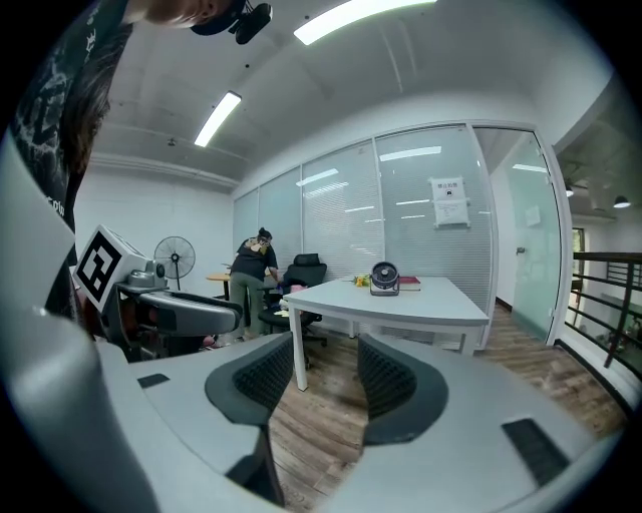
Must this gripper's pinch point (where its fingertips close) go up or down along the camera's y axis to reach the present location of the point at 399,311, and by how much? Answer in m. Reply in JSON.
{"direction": "down", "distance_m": 0.161}

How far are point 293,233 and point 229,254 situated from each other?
7.143 feet

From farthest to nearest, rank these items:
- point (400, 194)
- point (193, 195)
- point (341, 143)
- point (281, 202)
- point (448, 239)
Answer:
point (193, 195) > point (281, 202) > point (341, 143) > point (400, 194) > point (448, 239)

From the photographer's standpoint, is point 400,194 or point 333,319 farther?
point 333,319

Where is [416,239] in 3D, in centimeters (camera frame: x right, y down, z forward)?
(94.2, -21.4, 138.7)

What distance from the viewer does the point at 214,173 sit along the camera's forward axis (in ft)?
8.613

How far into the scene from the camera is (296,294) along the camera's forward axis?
962 millimetres

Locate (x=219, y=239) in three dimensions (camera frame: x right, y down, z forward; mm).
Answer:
(-2499, -508, 3202)

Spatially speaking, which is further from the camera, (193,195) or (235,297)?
(193,195)

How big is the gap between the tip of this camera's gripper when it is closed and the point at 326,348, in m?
1.694

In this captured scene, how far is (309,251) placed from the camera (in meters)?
2.108

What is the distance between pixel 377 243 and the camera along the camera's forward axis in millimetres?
1600

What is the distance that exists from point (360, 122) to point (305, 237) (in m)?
1.801

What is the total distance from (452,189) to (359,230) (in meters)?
1.083

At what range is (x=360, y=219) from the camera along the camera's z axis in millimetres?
1693

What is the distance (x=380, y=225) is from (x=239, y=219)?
3103 millimetres

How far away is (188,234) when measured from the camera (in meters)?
2.660

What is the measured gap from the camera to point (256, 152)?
2838mm

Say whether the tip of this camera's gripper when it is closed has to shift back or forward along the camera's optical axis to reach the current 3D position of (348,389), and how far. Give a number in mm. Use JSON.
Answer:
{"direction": "forward", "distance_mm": 831}

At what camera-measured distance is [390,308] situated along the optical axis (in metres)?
0.634

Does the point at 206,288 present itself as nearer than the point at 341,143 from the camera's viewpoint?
No

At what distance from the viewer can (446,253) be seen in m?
1.233

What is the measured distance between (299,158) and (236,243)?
7.786 ft

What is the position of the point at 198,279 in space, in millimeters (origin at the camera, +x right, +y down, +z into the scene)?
(-2818, 403, 2832)

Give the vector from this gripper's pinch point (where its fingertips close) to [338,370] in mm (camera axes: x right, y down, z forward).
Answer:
(139, 913, 1064)

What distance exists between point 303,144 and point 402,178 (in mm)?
1713

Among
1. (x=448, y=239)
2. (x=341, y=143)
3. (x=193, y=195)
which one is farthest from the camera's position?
(x=193, y=195)
